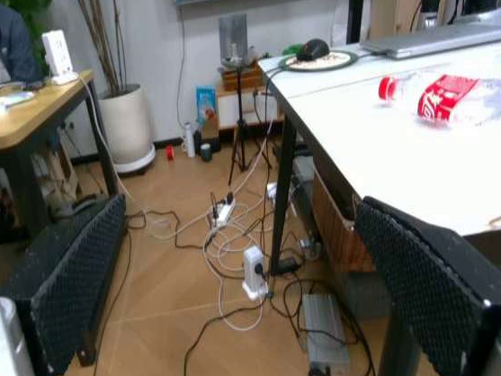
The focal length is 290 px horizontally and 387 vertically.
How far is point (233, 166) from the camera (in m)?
2.15
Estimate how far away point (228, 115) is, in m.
2.39
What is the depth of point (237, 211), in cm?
183.7
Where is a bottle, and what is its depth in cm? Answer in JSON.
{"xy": [451, 101], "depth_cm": 40.3}
